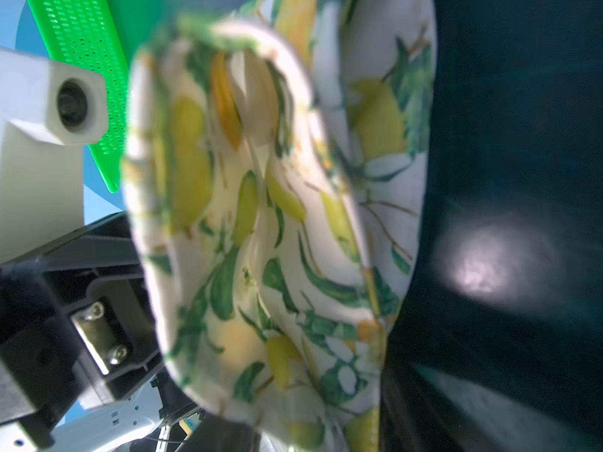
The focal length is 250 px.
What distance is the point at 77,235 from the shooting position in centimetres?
10.9

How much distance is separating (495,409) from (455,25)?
0.08 meters

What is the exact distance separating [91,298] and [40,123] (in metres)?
0.07

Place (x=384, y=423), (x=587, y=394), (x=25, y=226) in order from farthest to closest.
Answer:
(x=25, y=226) → (x=384, y=423) → (x=587, y=394)

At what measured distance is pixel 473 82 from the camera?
0.04 meters

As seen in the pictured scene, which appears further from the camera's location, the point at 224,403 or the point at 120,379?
the point at 120,379

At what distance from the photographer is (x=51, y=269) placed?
0.303 feet

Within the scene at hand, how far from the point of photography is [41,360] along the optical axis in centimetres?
9.6

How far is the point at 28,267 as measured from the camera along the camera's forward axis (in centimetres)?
9.1

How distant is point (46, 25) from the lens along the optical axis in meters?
0.41

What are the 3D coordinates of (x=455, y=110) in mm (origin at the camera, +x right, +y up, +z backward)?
(31, 22, -50)

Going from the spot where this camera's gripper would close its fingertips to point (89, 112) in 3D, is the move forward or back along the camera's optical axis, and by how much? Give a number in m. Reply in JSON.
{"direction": "forward", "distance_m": 0.027}

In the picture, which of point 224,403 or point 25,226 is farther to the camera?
point 25,226

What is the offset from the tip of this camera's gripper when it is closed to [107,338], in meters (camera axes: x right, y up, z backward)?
(-0.085, 0.007, -0.008)

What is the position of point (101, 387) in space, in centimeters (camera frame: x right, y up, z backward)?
(-7.7, -5.8, -10.3)

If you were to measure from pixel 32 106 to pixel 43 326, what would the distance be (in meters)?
0.08

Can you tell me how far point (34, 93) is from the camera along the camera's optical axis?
10.0cm

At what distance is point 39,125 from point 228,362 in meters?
0.11

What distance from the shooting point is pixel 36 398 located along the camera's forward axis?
0.09 metres

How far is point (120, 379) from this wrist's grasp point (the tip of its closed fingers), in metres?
0.08

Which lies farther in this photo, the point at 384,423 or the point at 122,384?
the point at 122,384

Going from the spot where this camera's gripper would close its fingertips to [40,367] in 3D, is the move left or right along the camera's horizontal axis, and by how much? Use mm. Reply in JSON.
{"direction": "left", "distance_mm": 101}

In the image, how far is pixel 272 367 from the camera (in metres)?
0.07

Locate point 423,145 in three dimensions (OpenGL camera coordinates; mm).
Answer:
(28, 17, -56)

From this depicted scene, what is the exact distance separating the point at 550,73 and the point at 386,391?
74mm

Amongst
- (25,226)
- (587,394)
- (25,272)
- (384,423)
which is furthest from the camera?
(25,226)
